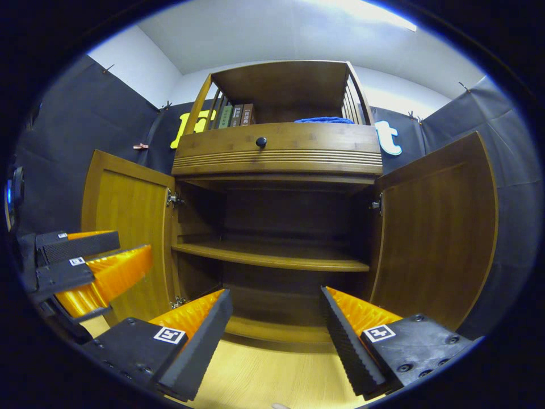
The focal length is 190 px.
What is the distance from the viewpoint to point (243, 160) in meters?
0.406

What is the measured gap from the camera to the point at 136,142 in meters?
0.805

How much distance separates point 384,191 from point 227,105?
81.4 cm

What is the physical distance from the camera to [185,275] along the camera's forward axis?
489 millimetres

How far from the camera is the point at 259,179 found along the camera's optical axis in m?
0.405

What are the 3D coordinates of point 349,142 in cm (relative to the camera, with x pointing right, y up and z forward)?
(17.5, 16.2, 36.8)

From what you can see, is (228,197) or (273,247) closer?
(273,247)

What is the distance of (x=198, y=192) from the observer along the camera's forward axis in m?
0.546

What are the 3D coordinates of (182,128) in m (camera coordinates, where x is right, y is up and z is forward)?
(-0.534, 0.514, 0.899)

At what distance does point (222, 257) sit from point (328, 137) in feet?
1.328

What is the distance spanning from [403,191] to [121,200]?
0.514m

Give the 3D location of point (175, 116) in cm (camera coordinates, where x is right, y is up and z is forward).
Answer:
(-63.6, 65.6, 93.6)

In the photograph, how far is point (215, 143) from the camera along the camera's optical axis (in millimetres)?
431

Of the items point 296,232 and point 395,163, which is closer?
point 296,232

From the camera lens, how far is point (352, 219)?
1.833 ft

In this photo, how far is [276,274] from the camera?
2.330 ft

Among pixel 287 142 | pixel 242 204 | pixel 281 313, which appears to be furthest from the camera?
pixel 242 204

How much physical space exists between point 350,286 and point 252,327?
1.152 ft

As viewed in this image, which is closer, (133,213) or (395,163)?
(133,213)

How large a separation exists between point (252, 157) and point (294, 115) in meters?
0.571

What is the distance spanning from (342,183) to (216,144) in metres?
0.331

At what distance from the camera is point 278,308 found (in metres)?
0.602

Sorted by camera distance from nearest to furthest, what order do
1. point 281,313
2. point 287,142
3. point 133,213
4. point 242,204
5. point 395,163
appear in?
point 133,213, point 287,142, point 281,313, point 242,204, point 395,163
